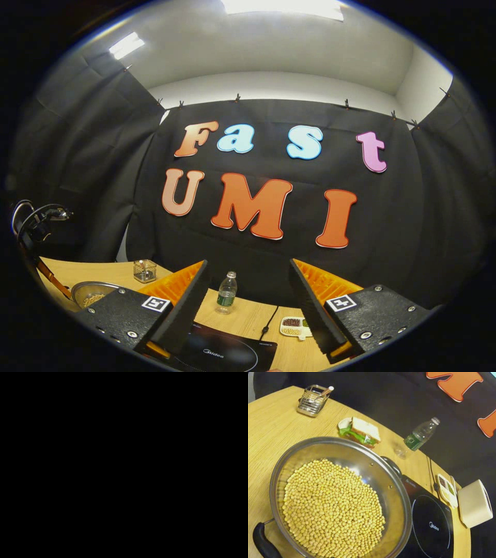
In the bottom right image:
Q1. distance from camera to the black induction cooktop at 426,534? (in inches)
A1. 12.5in.

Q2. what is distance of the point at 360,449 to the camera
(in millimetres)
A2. 313mm.

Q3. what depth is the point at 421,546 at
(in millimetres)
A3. 281mm.

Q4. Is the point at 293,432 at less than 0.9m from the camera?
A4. Yes.

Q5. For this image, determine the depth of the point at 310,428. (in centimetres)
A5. 40.6cm.

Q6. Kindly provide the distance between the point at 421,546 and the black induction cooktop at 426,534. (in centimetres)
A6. 4.5cm.

